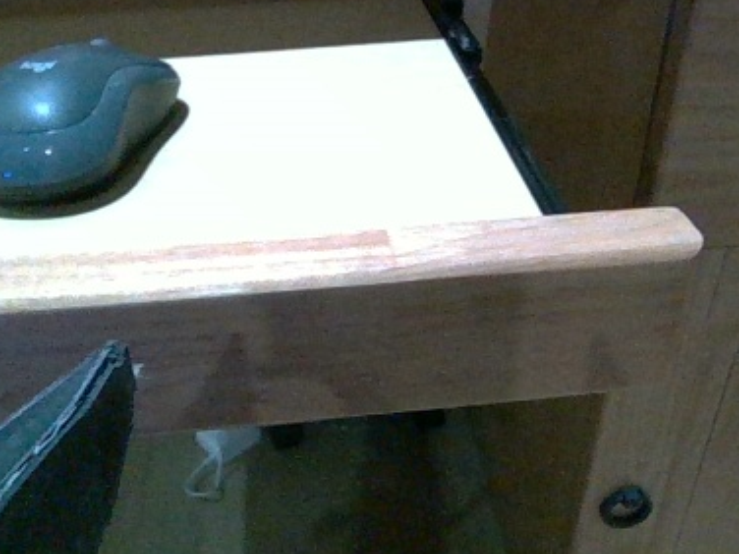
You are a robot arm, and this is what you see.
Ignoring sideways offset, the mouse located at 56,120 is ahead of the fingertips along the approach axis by 14 cm.
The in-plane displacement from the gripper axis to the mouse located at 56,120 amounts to 11 cm to the left and 3 cm down.
